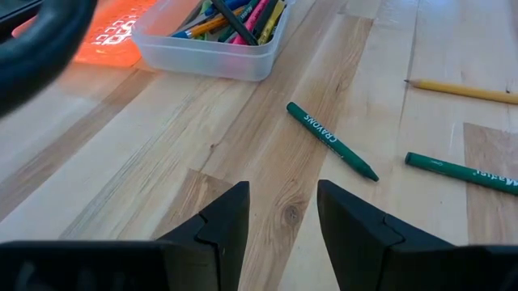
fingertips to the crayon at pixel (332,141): 91 millimetres.
